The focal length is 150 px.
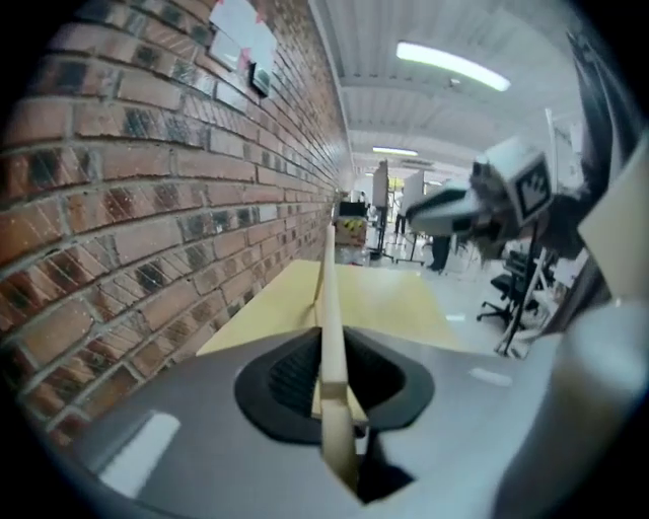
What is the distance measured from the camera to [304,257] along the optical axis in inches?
37.17

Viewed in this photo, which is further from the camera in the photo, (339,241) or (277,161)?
(339,241)

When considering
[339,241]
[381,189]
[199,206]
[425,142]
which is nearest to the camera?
[199,206]

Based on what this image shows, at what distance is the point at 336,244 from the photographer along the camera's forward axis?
2.050 metres

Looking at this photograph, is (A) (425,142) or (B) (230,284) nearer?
(B) (230,284)

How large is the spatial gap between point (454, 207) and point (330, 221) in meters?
1.556

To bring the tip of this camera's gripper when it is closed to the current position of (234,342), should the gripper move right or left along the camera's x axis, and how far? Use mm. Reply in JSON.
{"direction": "left", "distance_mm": 219}

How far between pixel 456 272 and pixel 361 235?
216.4 centimetres

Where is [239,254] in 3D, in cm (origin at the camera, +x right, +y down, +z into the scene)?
(-23.7, 0.0, 37.9)

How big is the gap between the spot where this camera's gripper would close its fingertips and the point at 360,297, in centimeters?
41.2

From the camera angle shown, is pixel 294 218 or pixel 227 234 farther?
pixel 294 218

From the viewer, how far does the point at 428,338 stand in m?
0.329

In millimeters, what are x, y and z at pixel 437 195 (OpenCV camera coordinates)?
(163, -90, 192)

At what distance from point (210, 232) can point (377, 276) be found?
617mm

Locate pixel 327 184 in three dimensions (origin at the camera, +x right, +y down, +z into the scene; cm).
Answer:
(-0.9, -64.6, 133.3)

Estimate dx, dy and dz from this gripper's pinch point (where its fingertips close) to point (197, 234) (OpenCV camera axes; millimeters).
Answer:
(-263, -93, 134)

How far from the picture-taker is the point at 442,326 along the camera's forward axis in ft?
1.185

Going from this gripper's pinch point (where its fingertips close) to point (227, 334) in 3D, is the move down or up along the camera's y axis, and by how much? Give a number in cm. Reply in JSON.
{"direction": "down", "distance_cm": 13.7}

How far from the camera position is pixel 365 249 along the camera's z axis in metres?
2.021

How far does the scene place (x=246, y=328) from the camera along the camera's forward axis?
33.3cm

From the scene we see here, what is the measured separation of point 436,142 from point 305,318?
4630 millimetres

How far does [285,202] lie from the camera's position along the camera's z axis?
0.600 m

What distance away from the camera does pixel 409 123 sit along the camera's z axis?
8.188 feet

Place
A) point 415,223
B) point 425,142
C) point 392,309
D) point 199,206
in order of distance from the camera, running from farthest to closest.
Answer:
point 425,142, point 392,309, point 199,206, point 415,223

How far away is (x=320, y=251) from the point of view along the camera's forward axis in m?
1.386

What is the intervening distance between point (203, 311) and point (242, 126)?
456 mm

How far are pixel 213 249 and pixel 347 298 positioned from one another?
0.405 meters
